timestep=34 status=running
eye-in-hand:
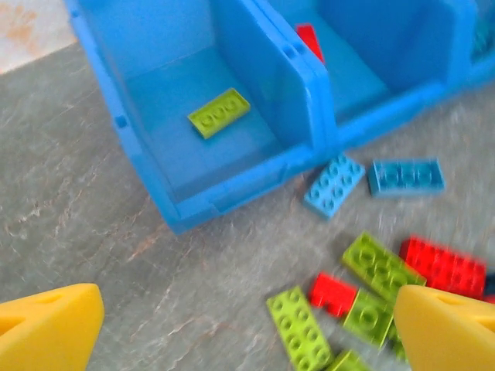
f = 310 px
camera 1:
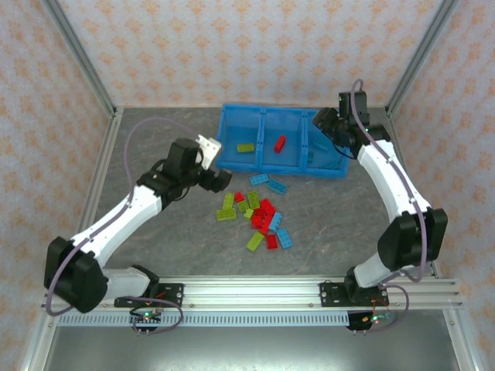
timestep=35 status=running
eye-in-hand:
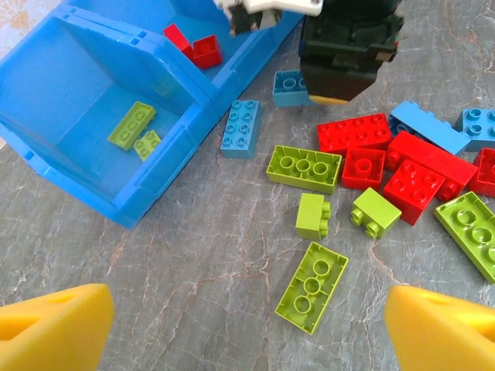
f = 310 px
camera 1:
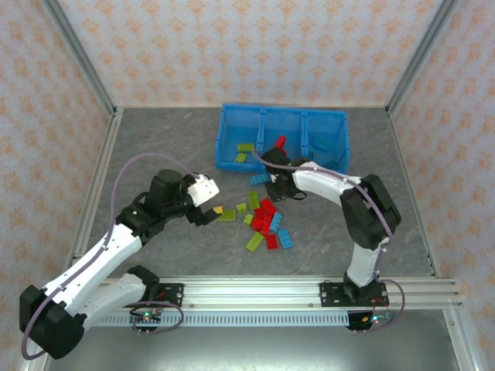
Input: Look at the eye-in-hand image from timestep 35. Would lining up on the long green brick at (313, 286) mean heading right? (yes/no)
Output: yes
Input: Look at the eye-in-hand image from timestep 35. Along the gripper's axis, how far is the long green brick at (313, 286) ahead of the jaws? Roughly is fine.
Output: around 12 cm
